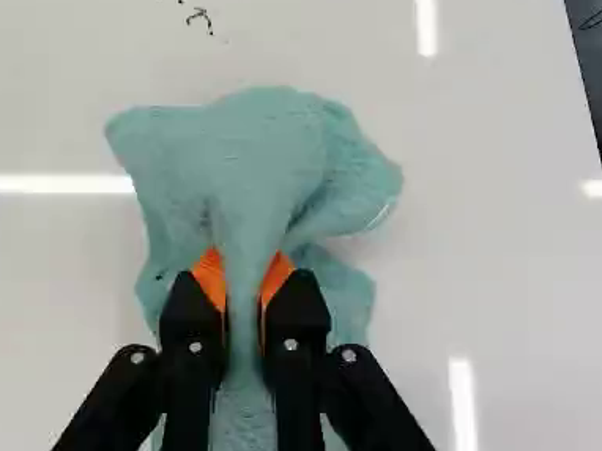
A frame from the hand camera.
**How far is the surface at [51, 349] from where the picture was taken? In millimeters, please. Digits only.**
246

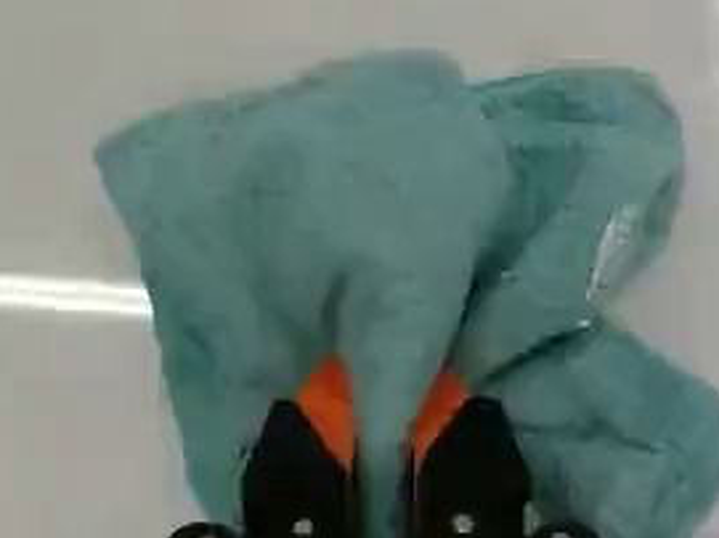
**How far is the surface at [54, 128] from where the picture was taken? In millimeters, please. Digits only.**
233

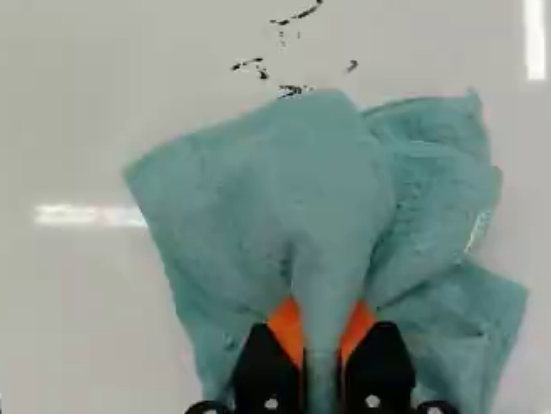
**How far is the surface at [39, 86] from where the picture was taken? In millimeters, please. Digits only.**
258

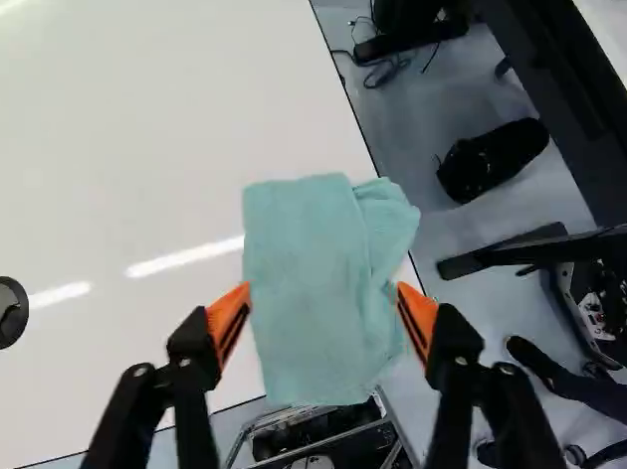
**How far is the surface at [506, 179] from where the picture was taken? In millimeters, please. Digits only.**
1008

